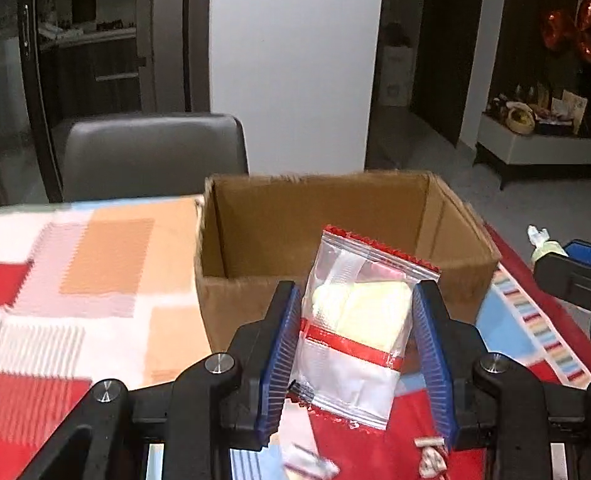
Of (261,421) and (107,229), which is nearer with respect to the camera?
(261,421)

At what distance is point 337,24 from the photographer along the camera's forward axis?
3.847 ft

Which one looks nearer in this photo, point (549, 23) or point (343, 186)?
point (343, 186)

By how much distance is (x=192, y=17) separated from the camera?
3.607ft

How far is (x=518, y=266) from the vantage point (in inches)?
19.02

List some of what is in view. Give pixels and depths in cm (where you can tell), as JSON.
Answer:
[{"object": "red wrapped candy", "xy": [430, 467], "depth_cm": 26.3}, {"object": "open cardboard box", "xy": [335, 219]}, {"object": "patchwork tablecloth", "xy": [2, 332]}, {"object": "small clear packet", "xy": [301, 479]}]

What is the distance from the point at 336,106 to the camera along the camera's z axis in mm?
1360

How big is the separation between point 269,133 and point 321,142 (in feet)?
0.664

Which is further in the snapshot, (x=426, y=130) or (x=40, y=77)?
(x=426, y=130)

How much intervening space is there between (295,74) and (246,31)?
234mm

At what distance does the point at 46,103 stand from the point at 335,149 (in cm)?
124.3

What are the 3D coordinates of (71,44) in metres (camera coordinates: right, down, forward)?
(-1.994, -1.551, 2.585)

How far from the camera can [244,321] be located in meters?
0.277

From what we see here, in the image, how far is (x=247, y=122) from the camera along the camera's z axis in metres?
1.351

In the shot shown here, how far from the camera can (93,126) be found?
2.126ft

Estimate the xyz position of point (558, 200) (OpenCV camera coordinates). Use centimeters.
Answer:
(168.1, -22.0, 206.8)

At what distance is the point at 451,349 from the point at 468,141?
2.807m

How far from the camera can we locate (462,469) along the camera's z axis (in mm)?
271
